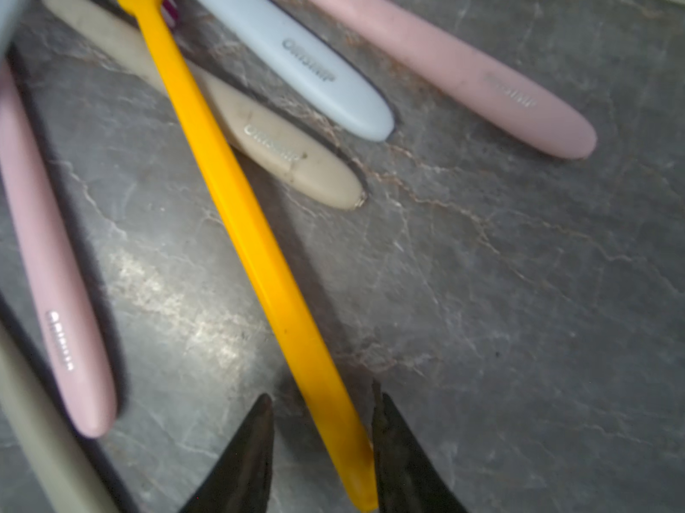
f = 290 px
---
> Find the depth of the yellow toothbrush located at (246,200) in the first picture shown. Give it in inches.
about 3.2 inches
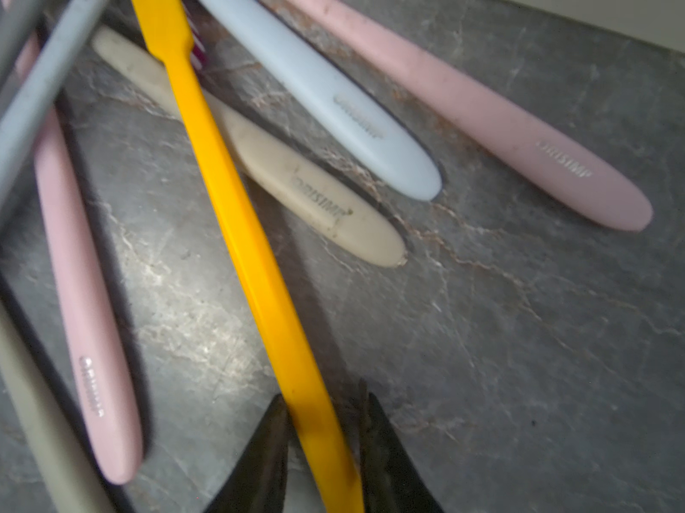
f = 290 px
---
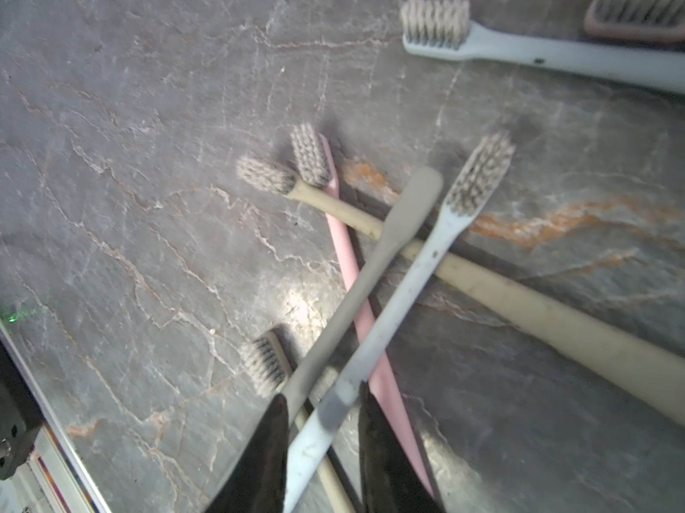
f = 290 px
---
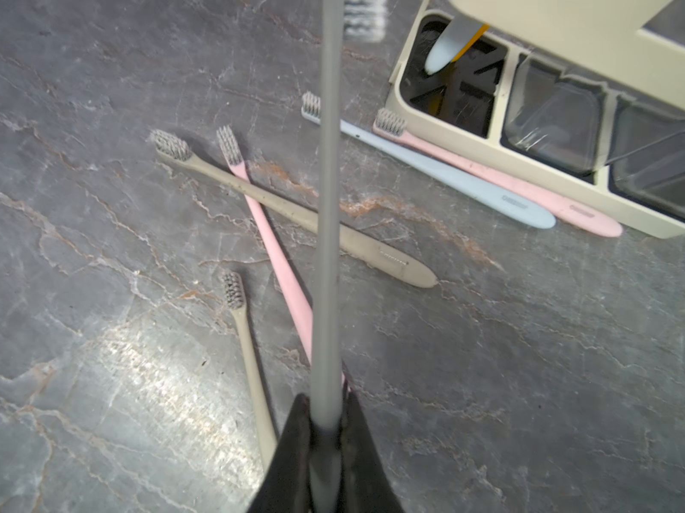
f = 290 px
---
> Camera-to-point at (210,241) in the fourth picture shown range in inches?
about 6.7 inches
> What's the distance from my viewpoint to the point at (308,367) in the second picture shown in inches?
about 3.4 inches
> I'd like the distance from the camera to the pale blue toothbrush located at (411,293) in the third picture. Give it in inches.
about 3.6 inches
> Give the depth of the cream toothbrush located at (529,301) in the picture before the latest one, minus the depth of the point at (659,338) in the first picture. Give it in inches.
-0.8 inches
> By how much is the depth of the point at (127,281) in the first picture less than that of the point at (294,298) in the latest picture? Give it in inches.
2.9 inches
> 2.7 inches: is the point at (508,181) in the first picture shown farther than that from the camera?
yes
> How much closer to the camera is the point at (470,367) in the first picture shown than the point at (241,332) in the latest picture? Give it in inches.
2.1 inches
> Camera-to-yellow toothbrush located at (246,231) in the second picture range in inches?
about 3.2 inches
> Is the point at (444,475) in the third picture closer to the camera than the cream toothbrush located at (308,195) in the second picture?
no
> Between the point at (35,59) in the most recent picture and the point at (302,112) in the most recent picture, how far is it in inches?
about 6.9 inches
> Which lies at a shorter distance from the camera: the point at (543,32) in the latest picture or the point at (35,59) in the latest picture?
the point at (543,32) in the latest picture
